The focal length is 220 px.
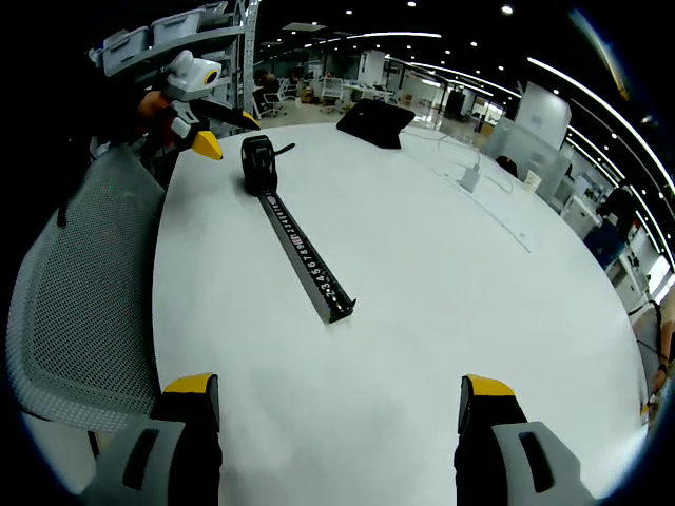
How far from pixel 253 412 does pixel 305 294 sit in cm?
12.1

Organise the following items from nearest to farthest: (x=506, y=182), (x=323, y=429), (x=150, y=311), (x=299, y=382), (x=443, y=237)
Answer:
(x=323, y=429) < (x=299, y=382) < (x=150, y=311) < (x=443, y=237) < (x=506, y=182)

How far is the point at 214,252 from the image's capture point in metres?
0.237

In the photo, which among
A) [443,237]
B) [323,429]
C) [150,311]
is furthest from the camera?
[443,237]

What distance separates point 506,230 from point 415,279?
0.284 metres

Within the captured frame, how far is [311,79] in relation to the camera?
3387 mm

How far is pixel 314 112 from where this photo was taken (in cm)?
333.1

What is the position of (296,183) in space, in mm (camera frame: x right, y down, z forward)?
(-70, -138, 345)

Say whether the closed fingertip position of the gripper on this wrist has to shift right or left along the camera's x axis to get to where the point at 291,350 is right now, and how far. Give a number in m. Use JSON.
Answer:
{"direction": "left", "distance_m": 0.045}

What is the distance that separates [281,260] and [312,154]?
30.3 centimetres

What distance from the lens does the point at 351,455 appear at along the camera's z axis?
126 millimetres

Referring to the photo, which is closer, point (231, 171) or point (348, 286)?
point (348, 286)

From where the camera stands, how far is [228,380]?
0.502 feet

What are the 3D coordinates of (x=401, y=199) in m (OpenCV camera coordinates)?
(0.102, -0.112, 0.347)

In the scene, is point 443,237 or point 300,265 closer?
point 300,265

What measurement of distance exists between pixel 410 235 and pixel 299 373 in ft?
0.730

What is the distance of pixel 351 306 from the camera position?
199 millimetres

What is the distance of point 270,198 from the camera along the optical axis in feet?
0.974

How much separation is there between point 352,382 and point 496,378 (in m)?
0.155

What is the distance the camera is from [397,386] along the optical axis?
0.547ft

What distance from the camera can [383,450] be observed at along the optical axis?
0.426ft

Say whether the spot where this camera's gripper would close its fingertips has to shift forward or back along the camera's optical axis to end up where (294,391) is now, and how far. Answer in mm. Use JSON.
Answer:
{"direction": "forward", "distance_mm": 31}

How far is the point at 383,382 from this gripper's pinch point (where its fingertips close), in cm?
6.5

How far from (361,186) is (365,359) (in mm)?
283

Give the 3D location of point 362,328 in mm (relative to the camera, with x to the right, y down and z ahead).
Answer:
(21, 56, 200)

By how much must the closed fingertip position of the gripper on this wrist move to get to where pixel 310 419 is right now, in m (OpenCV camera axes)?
(-0.026, 0.056, 0.018)

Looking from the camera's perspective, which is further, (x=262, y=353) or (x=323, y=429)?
(x=262, y=353)
